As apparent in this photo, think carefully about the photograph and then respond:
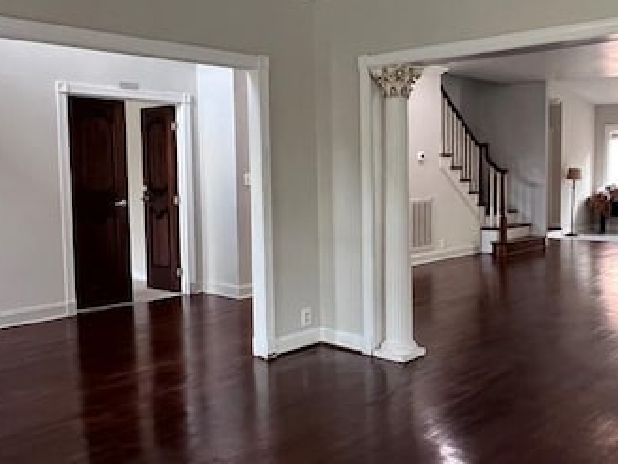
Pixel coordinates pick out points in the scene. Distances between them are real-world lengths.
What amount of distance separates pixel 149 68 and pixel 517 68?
5.24m

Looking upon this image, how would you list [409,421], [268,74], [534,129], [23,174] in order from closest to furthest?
[409,421] → [268,74] → [23,174] → [534,129]

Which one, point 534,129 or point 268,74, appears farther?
point 534,129

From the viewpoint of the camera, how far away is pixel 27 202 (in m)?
6.39

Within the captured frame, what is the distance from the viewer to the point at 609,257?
9588 mm

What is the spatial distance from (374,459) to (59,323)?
4048mm

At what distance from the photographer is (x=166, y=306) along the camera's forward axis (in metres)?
7.09

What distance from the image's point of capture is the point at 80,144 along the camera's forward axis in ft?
22.7

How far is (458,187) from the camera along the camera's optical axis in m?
10.1

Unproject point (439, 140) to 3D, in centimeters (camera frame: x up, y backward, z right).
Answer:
(132, -973, 190)

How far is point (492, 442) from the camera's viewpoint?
133 inches

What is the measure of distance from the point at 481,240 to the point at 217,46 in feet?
22.9

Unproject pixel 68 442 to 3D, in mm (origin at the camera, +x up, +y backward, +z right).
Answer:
(-1072, -3663, -1213)

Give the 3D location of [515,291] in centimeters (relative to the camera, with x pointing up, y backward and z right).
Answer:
(-64, -726, 225)

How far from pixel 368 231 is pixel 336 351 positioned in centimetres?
96

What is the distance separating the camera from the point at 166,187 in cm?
778

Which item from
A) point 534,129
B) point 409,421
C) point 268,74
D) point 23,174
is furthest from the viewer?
point 534,129

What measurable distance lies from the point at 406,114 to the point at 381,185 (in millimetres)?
534

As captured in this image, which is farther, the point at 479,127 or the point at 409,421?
the point at 479,127

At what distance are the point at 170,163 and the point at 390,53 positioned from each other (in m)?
3.75

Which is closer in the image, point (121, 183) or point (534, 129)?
point (121, 183)

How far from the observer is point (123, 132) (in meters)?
7.28

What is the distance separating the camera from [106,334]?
597 centimetres
